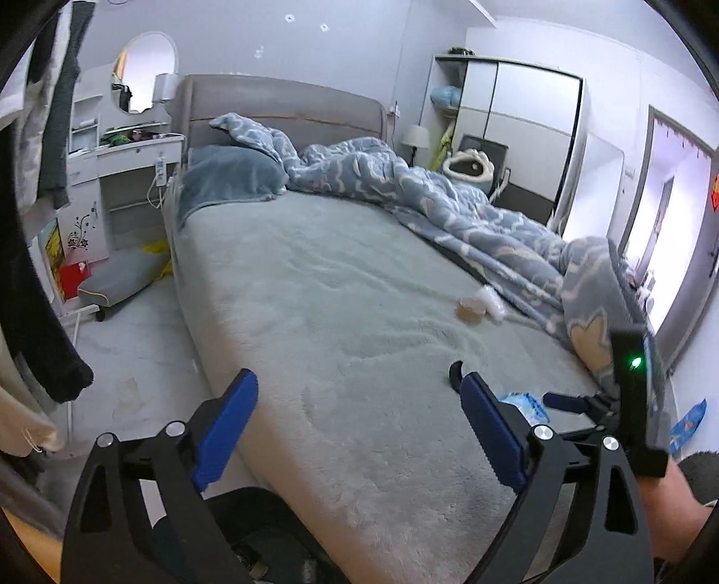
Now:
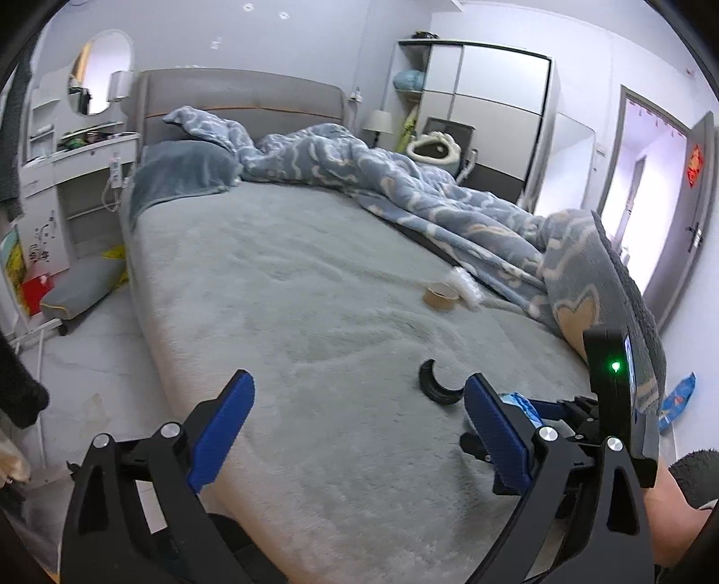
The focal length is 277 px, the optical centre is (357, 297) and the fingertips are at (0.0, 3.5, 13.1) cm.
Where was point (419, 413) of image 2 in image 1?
[448, 402]
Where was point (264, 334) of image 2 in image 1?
[322, 332]
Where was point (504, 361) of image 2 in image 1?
[520, 369]
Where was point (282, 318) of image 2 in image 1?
[336, 320]
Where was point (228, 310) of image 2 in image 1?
[287, 310]
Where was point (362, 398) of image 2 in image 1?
[403, 388]
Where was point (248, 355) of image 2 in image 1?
[308, 349]
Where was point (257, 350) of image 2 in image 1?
[317, 345]
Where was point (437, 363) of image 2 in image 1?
[465, 365]
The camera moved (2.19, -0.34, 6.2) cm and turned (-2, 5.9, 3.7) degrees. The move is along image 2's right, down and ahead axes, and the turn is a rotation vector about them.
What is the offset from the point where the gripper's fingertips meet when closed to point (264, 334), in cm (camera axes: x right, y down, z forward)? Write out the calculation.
In image 1: (322, 332)
Lens distortion: too large to triangulate
Depth by eye ~ 28.8 cm
Right of the camera ~ -10.1 cm
Down from the camera ~ 4.0 cm
From the fingertips = (right, down, depth) - fingertips = (-10.1, 4.0, 28.8) - (0.0, 3.5, 13.1) = (-10.1, 0.5, 15.7) cm
Between the fingers? no
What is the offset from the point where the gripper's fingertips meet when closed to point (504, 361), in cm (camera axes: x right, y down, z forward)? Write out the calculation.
In image 1: (520, 369)
Lens distortion: too large to triangulate
Depth by eye ~ 30.3 cm
Right of the camera ~ 18.4 cm
Down from the camera ~ 8.0 cm
From the fingertips = (right, down, depth) - fingertips = (18.4, 8.0, 30.3) - (0.0, 3.5, 13.1) = (18.4, 4.5, 17.2) cm
Between the fingers? no
